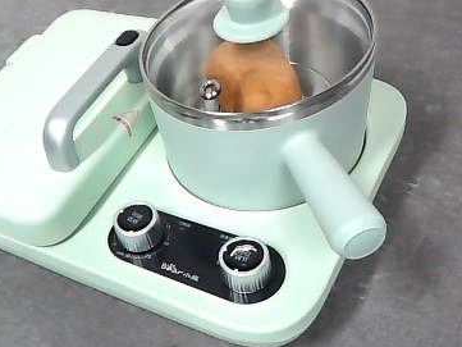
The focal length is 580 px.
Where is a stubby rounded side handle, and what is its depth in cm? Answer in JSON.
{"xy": [337, 204], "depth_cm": 32.3}
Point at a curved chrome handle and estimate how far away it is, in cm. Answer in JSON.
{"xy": [86, 100], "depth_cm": 42.6}
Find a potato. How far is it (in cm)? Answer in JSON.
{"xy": [248, 76], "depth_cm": 38.5}
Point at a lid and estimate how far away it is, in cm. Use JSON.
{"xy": [259, 36], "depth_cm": 37.8}
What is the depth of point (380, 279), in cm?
42.2
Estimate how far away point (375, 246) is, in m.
0.321
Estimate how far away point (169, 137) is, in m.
0.414
